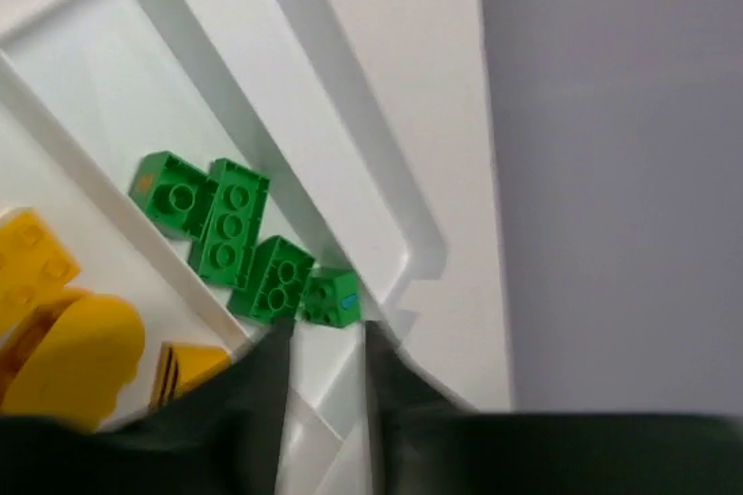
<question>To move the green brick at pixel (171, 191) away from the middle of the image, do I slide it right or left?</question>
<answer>Left</answer>
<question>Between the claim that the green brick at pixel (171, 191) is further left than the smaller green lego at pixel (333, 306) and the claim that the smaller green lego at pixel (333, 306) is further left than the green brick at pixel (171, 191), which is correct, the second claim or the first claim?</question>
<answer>The first claim</answer>
